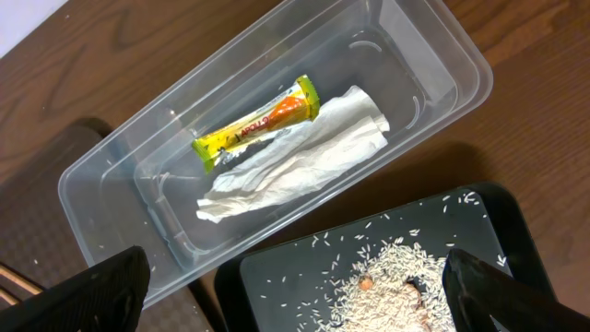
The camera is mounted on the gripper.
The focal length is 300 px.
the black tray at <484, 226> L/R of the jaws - Right
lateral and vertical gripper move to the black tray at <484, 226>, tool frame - 17 centimetres right and 9 centimetres down
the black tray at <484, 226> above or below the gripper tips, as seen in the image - Above
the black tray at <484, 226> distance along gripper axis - 15 centimetres
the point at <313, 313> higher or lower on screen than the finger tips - Lower
